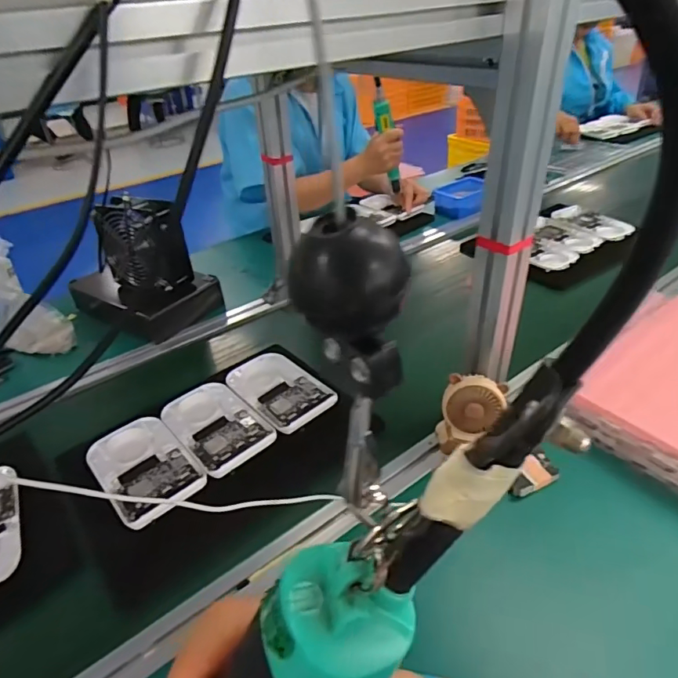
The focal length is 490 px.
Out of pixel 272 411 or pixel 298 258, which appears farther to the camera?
pixel 298 258

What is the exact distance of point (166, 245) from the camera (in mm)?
808

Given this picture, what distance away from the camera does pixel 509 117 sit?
1.387ft

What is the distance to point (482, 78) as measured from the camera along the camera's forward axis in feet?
1.42

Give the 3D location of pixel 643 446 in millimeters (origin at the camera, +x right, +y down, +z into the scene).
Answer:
(335, 118, 542)

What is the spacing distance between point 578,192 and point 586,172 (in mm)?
112

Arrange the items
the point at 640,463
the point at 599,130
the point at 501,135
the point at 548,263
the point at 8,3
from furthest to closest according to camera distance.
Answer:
the point at 599,130 > the point at 548,263 > the point at 640,463 > the point at 501,135 > the point at 8,3

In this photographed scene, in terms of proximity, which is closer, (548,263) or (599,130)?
(548,263)

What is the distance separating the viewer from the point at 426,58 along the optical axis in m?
0.43

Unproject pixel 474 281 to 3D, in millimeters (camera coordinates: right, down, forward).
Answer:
(145, -62, 524)

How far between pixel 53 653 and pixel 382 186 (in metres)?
1.11

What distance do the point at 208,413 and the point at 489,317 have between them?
14.84 inches

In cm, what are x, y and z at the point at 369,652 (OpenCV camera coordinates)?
(0.8, 7.9, 12.3)

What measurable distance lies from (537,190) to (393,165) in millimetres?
620

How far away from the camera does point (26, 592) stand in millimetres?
484

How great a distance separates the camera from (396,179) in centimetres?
108.7

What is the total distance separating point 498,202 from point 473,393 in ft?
0.68

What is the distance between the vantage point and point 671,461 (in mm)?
524

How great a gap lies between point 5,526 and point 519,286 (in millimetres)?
607

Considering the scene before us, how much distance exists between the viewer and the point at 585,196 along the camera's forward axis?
128.7 cm

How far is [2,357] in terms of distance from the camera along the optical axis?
2.600 ft

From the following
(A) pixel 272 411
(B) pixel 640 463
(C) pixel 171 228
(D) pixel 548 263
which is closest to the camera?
(B) pixel 640 463

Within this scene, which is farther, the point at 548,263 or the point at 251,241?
the point at 251,241
